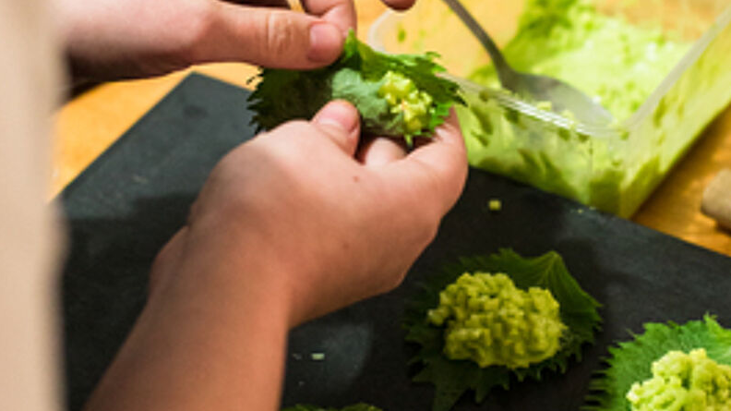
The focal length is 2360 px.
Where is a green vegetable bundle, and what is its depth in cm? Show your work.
Pixel: (361, 91)
Edge pixels: (251, 93), (459, 91)
Size in the image = √((459 - 251)² + (93 - 91)²) = 208 px
Actual size ≈ 7.1 cm
Depth = focal length × actual size / size in the image = 2360 × 7.1 / 208 = 80.6 cm
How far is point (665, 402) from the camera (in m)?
0.778
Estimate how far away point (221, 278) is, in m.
0.674
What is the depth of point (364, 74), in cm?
80.6
